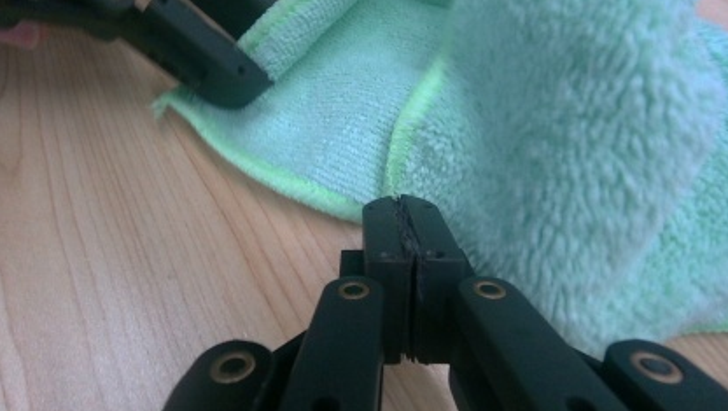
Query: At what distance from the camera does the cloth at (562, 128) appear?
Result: That's 78 millimetres.
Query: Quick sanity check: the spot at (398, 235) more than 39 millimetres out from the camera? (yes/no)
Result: yes
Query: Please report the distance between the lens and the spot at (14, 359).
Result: About 107 millimetres from the camera.
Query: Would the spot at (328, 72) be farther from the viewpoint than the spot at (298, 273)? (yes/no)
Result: yes
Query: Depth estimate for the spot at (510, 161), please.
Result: That's 87 millimetres.
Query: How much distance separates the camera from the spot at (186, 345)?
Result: 107 millimetres from the camera.
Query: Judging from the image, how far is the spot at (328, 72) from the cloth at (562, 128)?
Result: Straight line: 91 millimetres.
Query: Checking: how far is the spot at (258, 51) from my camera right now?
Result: Estimated at 131 millimetres.
